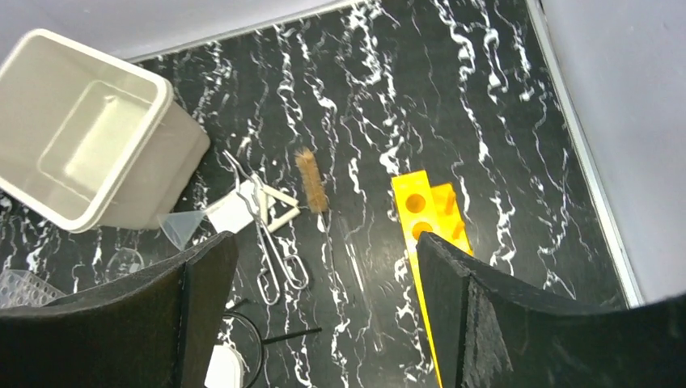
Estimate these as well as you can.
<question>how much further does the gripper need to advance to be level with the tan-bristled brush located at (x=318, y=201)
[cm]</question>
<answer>22.3</answer>
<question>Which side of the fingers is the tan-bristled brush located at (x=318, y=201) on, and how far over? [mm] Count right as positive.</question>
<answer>-24</answer>
